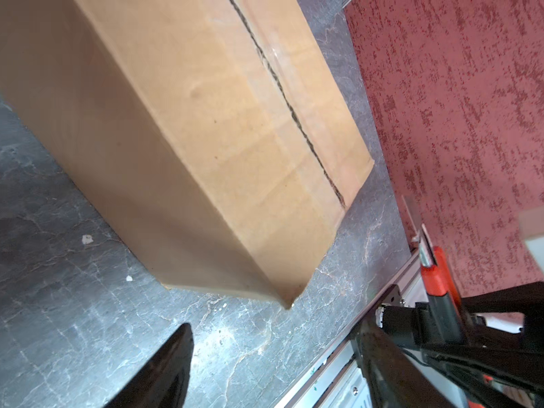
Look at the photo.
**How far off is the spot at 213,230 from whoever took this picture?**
9.3 centimetres

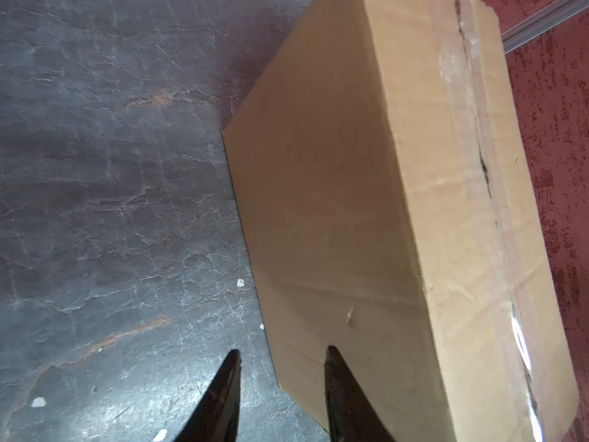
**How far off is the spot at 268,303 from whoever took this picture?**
21.1 centimetres

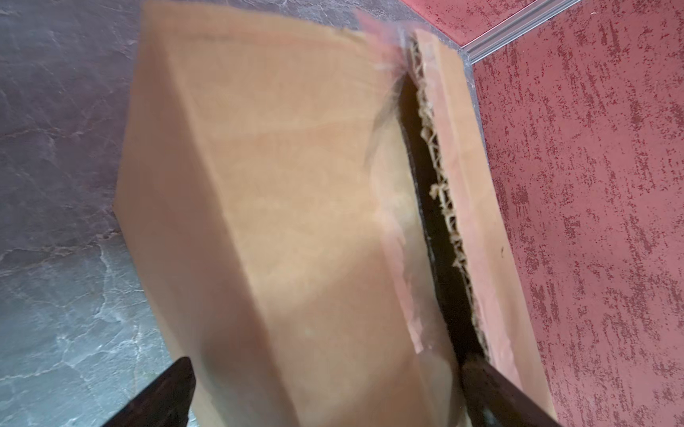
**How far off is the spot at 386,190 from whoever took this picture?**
7.4 centimetres

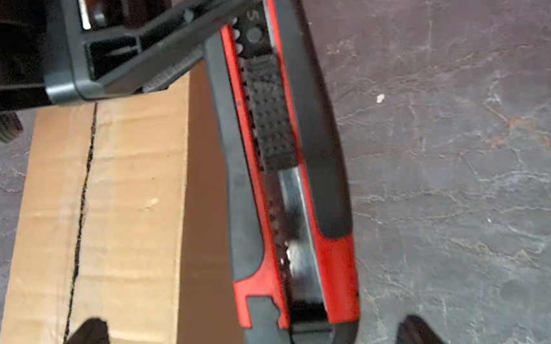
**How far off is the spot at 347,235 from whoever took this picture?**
13.3 centimetres

